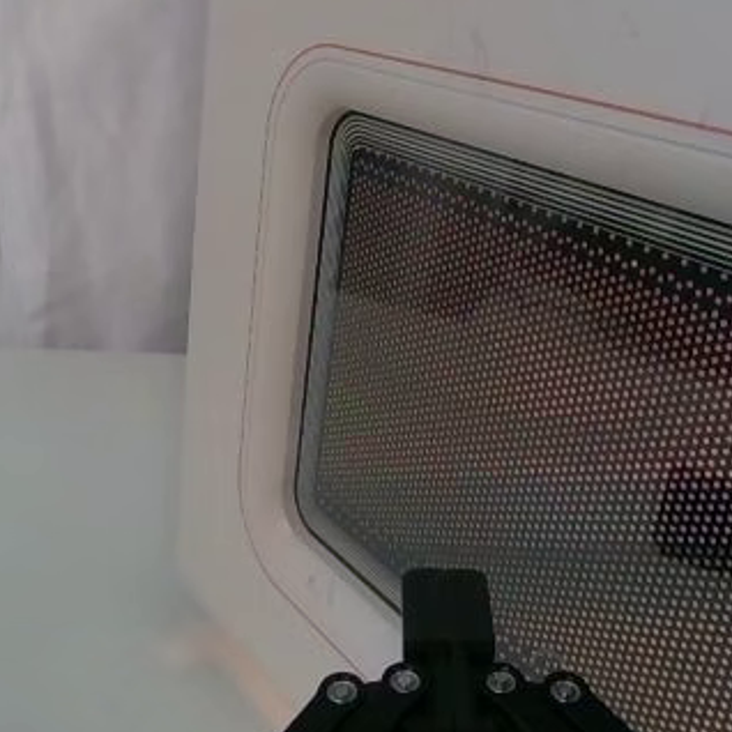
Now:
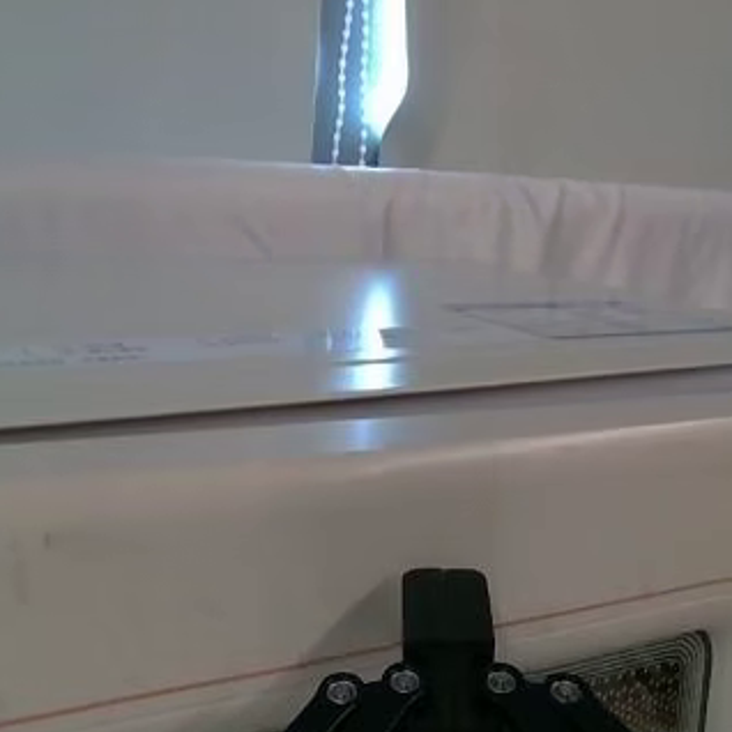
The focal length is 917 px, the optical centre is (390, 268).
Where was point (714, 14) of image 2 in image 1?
out of view
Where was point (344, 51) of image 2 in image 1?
out of view
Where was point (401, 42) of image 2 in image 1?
out of view
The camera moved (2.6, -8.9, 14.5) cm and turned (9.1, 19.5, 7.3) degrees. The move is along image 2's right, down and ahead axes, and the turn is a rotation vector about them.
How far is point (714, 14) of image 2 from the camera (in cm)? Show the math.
In image 1: out of view, so can't triangulate
Depth by eye: about 102.2 cm
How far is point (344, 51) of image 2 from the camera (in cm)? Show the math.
In image 1: out of view, so can't triangulate
Depth by eye: about 81.0 cm
